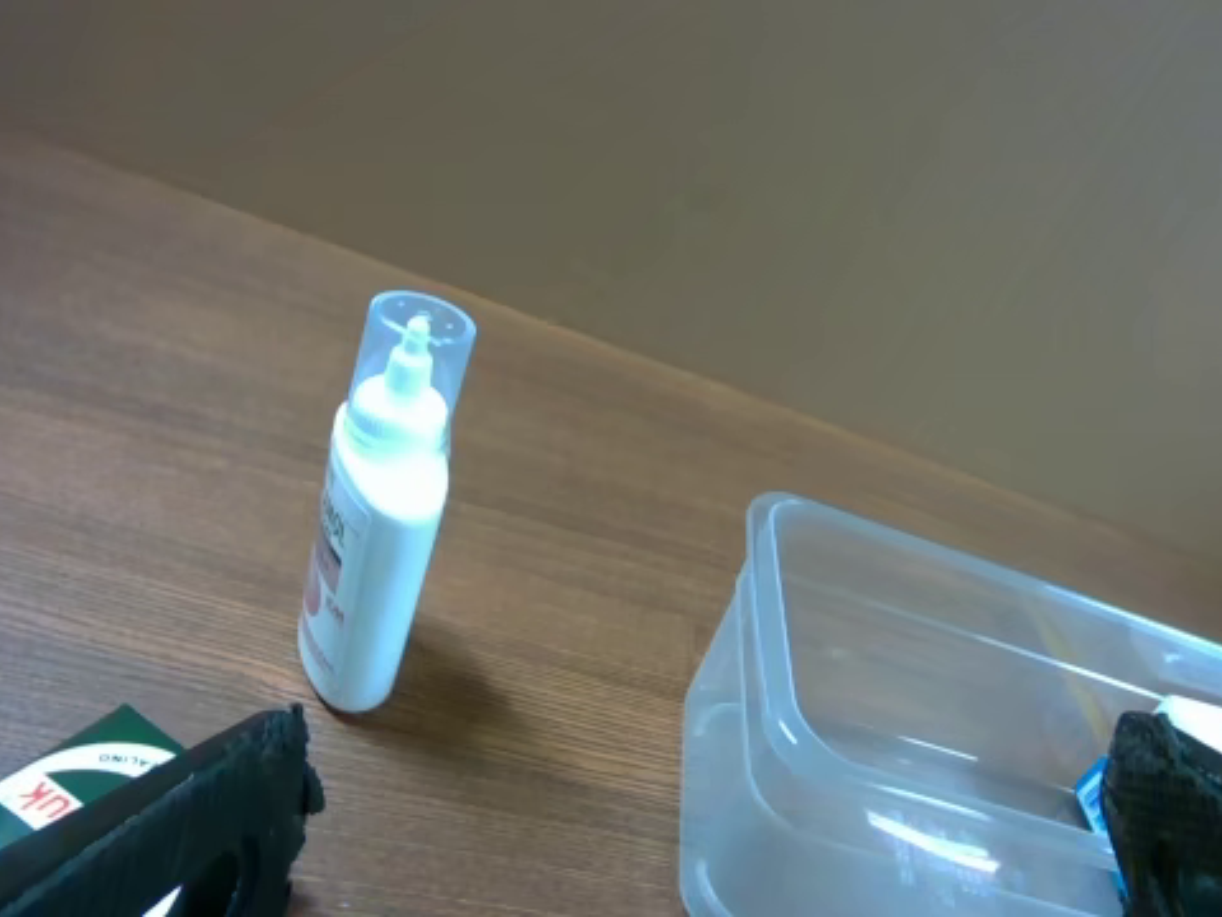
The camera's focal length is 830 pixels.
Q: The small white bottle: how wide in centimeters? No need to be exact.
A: 3 cm
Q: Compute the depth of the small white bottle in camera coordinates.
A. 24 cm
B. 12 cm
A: A. 24 cm
